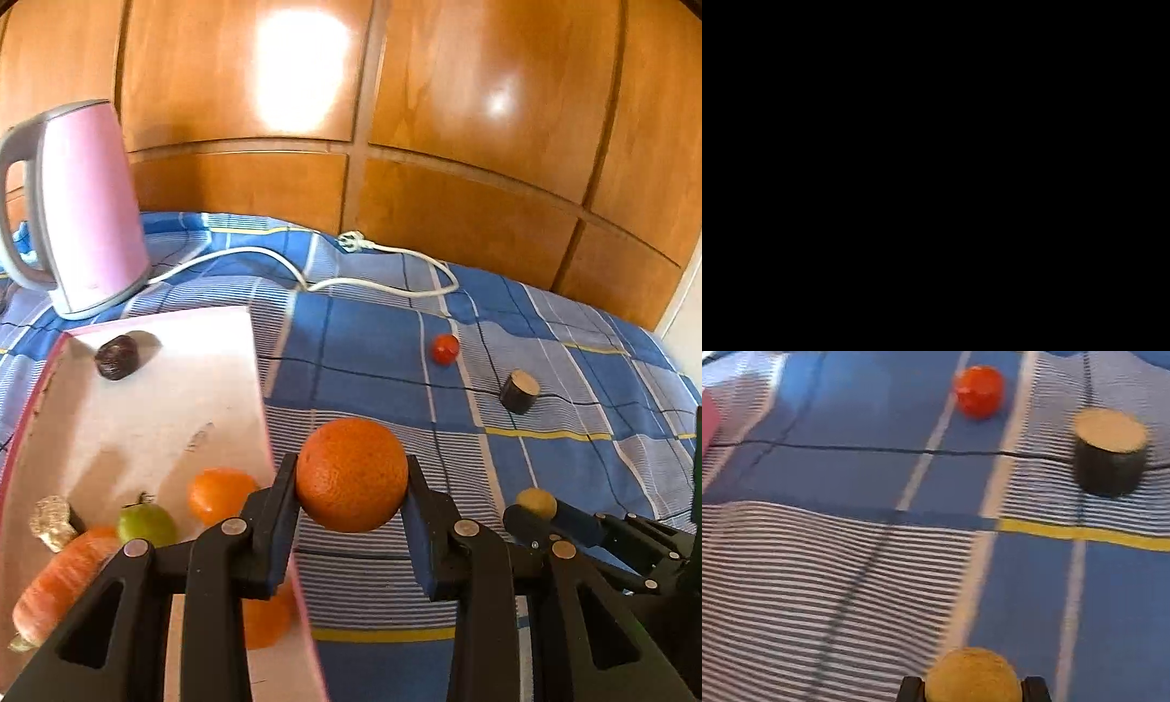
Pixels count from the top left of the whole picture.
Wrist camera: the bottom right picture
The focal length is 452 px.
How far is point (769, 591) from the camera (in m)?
0.171
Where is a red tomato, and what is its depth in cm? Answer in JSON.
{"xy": [980, 392], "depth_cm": 21.9}
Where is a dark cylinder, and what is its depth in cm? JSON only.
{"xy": [1111, 461], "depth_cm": 17.2}
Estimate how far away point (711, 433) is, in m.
0.251
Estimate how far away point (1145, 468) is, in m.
0.195
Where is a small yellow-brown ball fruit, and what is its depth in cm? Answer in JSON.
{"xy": [975, 694], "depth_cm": 10.4}
